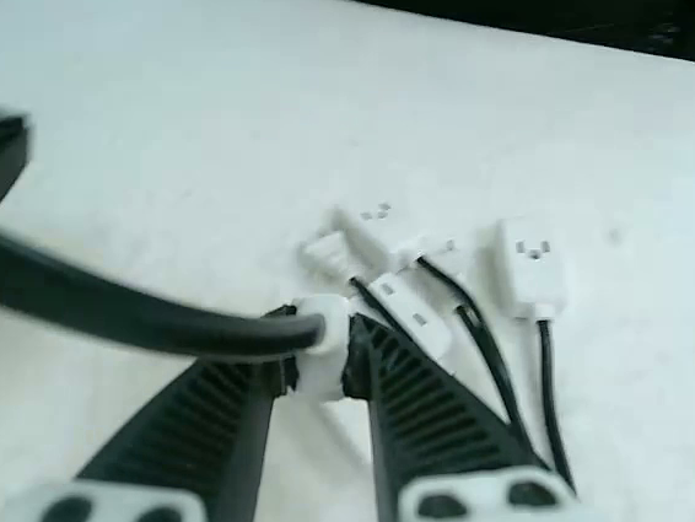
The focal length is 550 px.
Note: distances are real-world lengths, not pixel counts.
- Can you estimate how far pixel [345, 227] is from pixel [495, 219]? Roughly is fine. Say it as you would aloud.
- Eight centimetres.
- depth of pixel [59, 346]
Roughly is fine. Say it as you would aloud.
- Twenty-six centimetres.
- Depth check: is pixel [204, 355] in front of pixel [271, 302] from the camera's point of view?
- Yes.
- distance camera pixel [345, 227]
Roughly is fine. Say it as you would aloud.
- Twenty-nine centimetres.
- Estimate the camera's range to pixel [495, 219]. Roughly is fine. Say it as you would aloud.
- Thirty centimetres.
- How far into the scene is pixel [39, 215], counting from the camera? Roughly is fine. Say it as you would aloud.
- Thirty-two centimetres.
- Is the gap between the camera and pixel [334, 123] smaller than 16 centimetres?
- No.
